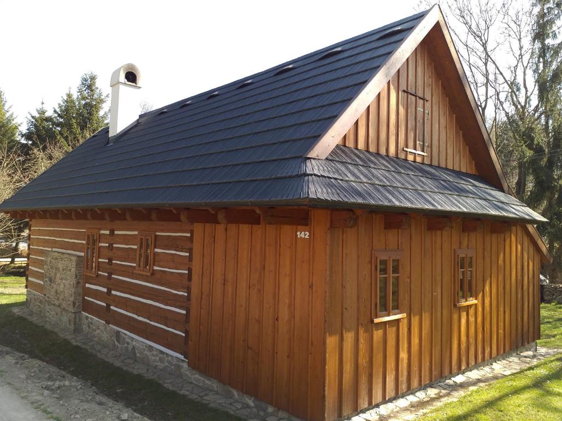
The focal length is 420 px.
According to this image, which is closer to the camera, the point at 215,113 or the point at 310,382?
the point at 310,382

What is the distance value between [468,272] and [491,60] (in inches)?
666

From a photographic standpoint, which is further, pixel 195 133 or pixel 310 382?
pixel 195 133

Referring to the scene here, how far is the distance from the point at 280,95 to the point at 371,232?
3272 mm

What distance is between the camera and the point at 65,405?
5.68 meters

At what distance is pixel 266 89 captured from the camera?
8453mm

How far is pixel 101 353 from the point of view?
8.60 meters

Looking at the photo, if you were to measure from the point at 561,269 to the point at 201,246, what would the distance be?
16451 mm

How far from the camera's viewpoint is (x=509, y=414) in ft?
18.2

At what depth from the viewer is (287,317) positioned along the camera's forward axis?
522 cm

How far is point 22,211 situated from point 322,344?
11639 millimetres

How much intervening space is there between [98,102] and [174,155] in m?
25.3

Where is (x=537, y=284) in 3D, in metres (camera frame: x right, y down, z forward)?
(5.77, 1.67, 9.44)

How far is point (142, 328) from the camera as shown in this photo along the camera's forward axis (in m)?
7.94

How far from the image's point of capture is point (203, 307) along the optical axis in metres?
6.57

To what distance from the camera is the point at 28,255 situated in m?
13.4

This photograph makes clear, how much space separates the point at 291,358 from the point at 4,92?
3517 cm

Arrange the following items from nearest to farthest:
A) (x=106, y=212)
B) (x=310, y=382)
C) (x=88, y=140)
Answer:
(x=310, y=382) < (x=106, y=212) < (x=88, y=140)

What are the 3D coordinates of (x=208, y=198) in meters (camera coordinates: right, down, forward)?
(-0.96, -0.16, 5.58)

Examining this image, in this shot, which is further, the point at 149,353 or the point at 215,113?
the point at 215,113

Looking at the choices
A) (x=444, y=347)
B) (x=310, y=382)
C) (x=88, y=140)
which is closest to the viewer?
(x=310, y=382)

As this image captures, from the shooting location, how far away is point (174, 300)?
284 inches

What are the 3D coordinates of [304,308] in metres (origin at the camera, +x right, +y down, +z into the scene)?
(0.29, 1.17, 5.03)
